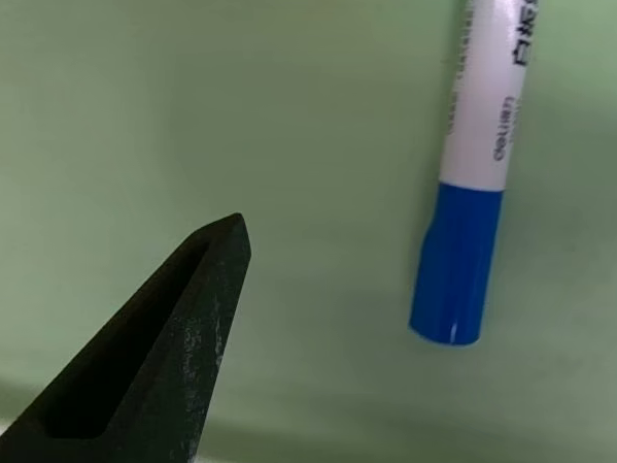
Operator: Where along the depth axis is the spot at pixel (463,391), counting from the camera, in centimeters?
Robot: 17.3 centimeters
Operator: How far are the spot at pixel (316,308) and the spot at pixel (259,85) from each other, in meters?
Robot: 0.059 meters
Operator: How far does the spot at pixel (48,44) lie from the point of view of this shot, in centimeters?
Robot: 18.5 centimeters
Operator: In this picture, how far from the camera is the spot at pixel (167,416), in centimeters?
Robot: 8.7 centimeters
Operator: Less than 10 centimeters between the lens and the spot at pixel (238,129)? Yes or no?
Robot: no
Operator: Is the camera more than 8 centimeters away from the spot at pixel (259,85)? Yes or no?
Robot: yes
